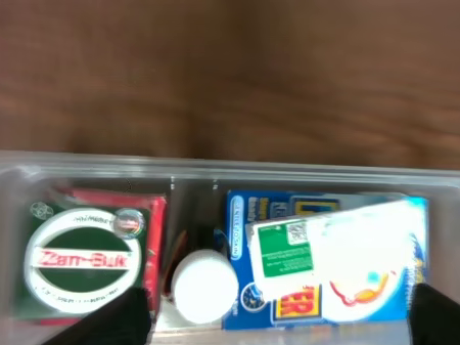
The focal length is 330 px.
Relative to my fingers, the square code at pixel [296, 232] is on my right.
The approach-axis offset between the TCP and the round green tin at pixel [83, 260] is seven centimetres.
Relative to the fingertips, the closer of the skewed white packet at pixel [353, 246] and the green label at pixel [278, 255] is the green label.
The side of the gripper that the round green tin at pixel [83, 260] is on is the left.
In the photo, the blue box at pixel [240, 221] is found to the left of the gripper.
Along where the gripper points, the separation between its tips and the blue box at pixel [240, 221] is thirteen centimetres.
